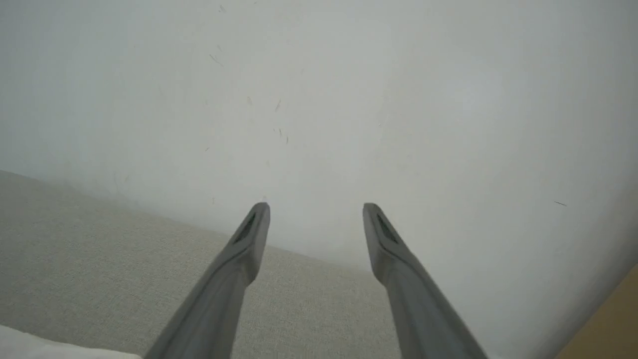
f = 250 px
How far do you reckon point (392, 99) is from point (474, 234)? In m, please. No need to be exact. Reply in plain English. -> Taking depth into account, point (392, 99) and point (474, 234) are 0.38m apart.
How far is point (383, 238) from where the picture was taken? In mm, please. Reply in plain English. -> Point (383, 238) is at a depth of 91mm.
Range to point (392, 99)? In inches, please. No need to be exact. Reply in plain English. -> Point (392, 99) sits 20in from the camera.
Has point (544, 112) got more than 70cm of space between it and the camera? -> No
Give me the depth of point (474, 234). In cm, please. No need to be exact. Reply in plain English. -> From the lens, point (474, 234) is about 58cm away.
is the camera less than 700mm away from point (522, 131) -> Yes
